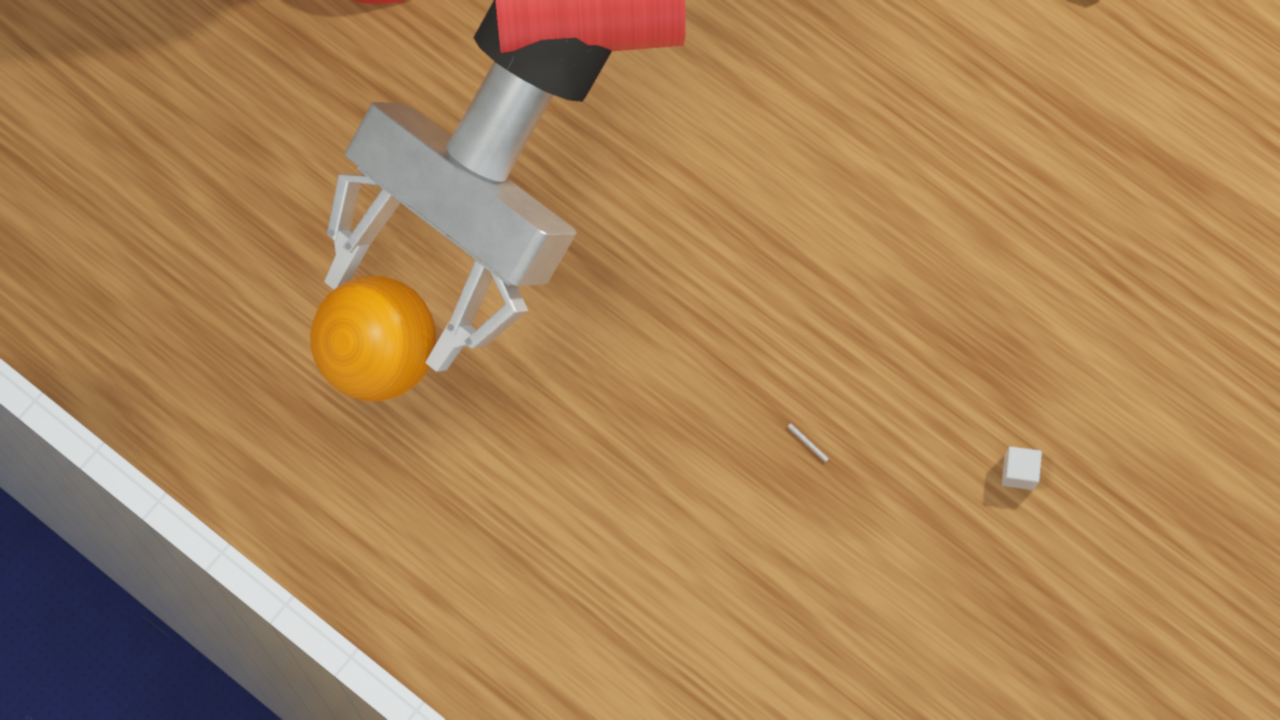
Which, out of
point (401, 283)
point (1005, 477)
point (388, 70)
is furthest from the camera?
point (388, 70)

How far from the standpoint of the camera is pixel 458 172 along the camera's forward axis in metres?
1.45

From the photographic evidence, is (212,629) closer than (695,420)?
No

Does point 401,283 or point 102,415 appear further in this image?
point 102,415

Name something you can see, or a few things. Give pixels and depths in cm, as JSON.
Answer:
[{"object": "block", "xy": [1021, 468], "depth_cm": 168.4}]

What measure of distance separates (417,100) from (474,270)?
0.36 meters

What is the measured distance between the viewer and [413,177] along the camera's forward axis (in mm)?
1464

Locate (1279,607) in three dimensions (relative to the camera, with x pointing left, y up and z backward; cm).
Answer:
(-44.9, -17.4, -167.8)

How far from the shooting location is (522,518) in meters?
1.69

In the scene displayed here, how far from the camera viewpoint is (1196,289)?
5.745ft

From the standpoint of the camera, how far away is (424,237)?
1759mm

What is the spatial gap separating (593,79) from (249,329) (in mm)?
421

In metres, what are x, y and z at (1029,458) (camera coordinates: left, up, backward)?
(-0.275, -0.070, -1.686)

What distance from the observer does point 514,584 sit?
5.509 feet

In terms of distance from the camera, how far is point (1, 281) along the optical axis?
5.730ft

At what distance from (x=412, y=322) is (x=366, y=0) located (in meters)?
0.42

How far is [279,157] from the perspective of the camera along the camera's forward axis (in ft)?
5.83

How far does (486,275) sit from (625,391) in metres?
0.28
